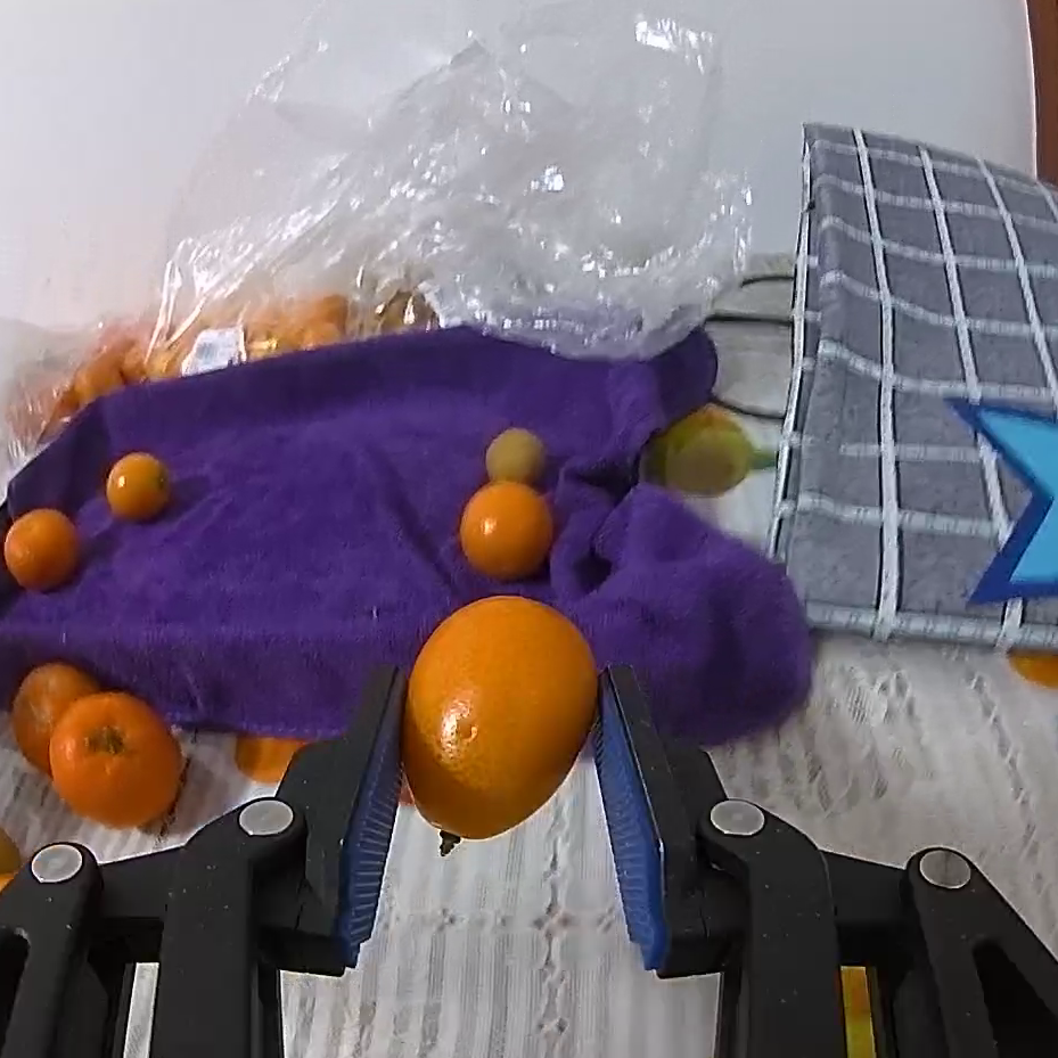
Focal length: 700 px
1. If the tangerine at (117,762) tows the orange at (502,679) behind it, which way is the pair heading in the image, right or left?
Left.
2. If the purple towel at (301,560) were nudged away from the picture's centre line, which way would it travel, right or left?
Left.
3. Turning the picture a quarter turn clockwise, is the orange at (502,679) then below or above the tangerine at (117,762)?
Below.
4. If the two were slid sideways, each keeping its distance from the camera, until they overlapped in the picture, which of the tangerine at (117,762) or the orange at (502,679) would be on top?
The orange.
